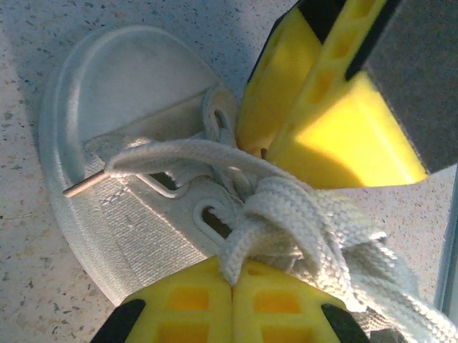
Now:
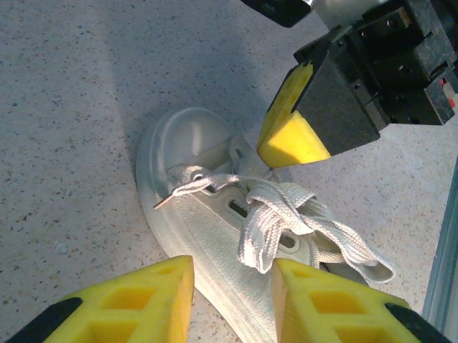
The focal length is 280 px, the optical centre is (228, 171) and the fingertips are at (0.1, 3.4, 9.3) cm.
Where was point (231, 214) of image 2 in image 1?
[204, 233]
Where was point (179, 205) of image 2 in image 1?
[107, 211]
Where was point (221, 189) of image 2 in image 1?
[187, 183]
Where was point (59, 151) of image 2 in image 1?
out of view
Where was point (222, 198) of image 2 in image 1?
[190, 201]
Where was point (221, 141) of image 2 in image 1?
[191, 95]
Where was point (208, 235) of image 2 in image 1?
[160, 268]
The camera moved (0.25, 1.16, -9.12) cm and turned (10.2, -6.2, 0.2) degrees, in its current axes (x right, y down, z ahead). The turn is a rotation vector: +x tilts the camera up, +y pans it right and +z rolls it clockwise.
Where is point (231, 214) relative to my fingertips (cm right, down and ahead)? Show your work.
Same point in image 1: (204, 233)
Lens distortion: small
With the camera's turn undone = (204, 233) rotated by (-10.2, 6.2, -0.2) degrees = (234, 288)
Shift in y = 288 - 214 = 74 px
Pixels from centre = 288 - 171 = 117 px
Depth = (focal length * move down - pixels from centre * move ahead) / shift = (280 * 1.16 - 117 * (-9.12)) / 74 = (324.8 - (-1067.04)) / 74 = 1391.84 / 74 = 18.8 cm
Right of the camera = (x - centre x) * depth / focal length = (231 - 228) * 18.8 / 280 = 0.2 cm
Down from the camera = (y - centre y) * depth / focal length = (214 - 171) * 18.8 / 280 = 2.9 cm
Offset = (right, down, depth) - fingertips = (0.2, 2.9, 18.8) - (0.1, 3.4, 9.3) = (0.1, -0.5, 9.5) cm
Between the fingers? no
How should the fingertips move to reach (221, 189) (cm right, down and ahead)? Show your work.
Same point in image 1: (187, 183)
Lens distortion: small
With the camera's turn undone = (187, 183) rotated by (-10.2, 6.2, -0.2) degrees = (217, 234)
Shift in y = 234 - 189 = 45 px
Pixels from centre = 234 - 171 = 63 px
Depth = (focal length * move down - pixels from centre * move ahead) / shift = (280 * 1.16 - 63 * (-9.12)) / 45 = (324.8 - (-574.56)) / 45 = 899.36 / 45 = 20.0 cm
Right of the camera = (x - centre x) * depth / focal length = (221 - 228) * 20.0 / 280 = -0.5 cm
Down from the camera = (y - centre y) * depth / focal length = (189 - 171) * 20.0 / 280 = 1.3 cm
Offset = (right, down, depth) - fingertips = (-0.5, 1.3, 20.0) - (0.1, 3.4, 9.3) = (-0.6, -2.1, 10.7) cm
Between the fingers? no
